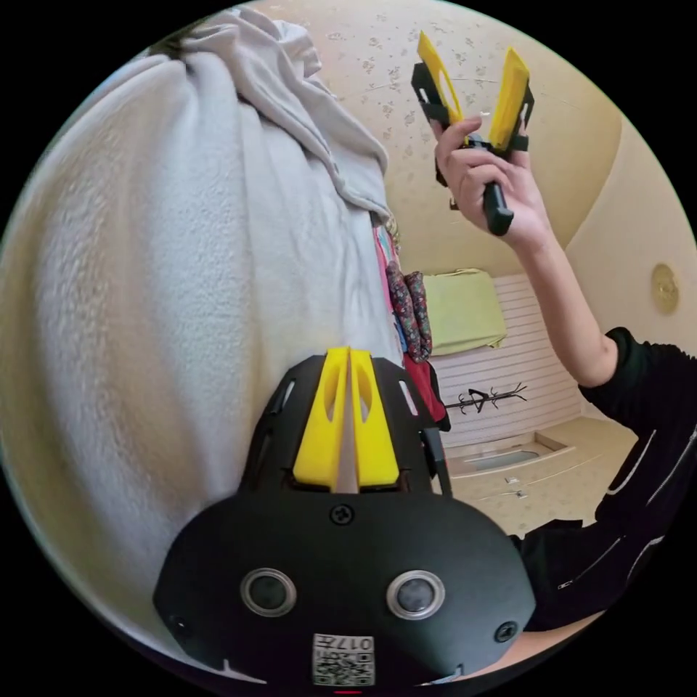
Of pixel (374,459) and pixel (424,232), the camera is farther from pixel (424,232).
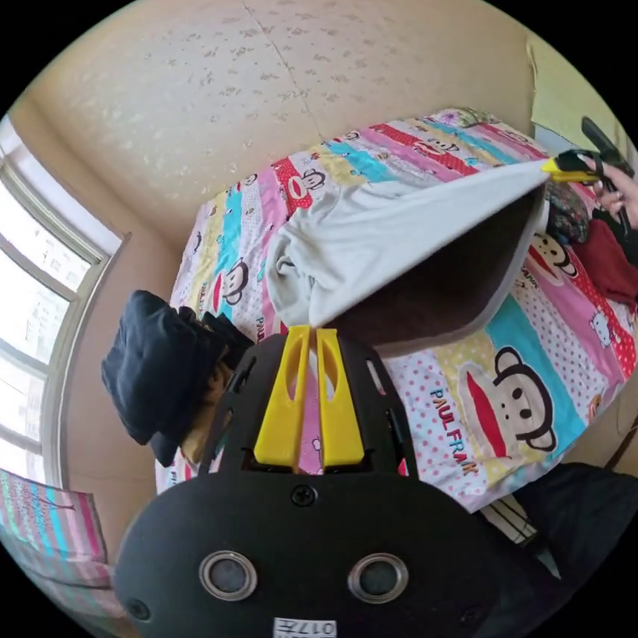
Of pixel (208,302) and pixel (157,177), the camera is farther from pixel (157,177).
